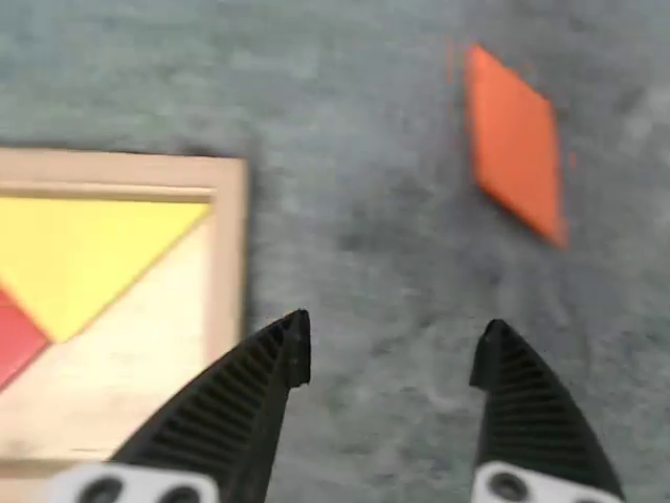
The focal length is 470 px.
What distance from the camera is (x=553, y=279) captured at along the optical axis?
0.17 m

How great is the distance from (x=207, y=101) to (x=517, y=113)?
108 mm

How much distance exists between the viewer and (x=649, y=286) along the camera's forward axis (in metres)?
0.17

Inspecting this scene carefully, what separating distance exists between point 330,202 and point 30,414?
0.425 ft

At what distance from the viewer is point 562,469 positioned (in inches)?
3.07

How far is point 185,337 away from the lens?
16.8 centimetres

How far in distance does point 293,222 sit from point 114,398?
8.9cm

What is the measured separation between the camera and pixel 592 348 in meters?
0.18

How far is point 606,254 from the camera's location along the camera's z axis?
0.17 m

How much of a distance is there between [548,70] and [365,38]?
0.07m

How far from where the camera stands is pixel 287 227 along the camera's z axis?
0.17m

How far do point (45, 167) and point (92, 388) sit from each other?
7.8 centimetres

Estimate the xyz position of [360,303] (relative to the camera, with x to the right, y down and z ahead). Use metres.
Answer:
(0.006, 0.019, 0.173)

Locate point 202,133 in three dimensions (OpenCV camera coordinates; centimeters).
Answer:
(-5.1, -4.2, 16.8)

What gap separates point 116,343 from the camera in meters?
0.17

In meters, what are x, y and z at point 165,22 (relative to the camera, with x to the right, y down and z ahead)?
(-0.063, -0.081, 0.167)

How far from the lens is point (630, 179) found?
0.17 m
